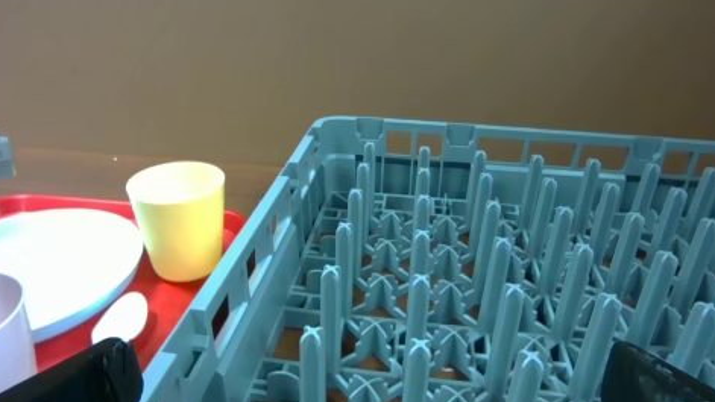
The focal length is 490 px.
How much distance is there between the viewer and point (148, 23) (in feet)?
1.95

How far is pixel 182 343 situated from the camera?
227 millimetres

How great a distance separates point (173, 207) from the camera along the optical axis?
0.37 m

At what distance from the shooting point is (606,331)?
0.28 m

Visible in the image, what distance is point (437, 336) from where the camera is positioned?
0.34 meters

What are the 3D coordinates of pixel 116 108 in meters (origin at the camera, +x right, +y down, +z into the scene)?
(-0.318, -0.123, 0.650)

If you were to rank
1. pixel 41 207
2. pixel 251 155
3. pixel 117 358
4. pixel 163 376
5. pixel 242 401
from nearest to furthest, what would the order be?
1. pixel 117 358
2. pixel 163 376
3. pixel 242 401
4. pixel 41 207
5. pixel 251 155

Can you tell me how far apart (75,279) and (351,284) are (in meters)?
0.23

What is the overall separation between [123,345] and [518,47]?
0.55m

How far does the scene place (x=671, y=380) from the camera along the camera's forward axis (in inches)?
2.96

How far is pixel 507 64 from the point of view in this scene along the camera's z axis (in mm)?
555

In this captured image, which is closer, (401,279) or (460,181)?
(401,279)

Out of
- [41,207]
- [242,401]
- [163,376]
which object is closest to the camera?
[163,376]

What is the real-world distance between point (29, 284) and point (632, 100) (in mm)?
629

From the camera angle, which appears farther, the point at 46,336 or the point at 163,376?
the point at 46,336

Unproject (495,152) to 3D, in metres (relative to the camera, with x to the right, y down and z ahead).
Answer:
(0.148, -0.052, 0.521)

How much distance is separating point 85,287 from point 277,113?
30.9 centimetres

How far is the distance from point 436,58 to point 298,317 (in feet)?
1.14

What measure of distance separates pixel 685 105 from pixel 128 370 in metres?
0.63

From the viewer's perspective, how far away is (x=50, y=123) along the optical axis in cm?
67.4

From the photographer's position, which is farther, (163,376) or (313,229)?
(313,229)

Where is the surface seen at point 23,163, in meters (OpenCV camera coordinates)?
(-0.434, -0.050, 0.642)

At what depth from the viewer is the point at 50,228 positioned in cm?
47.0
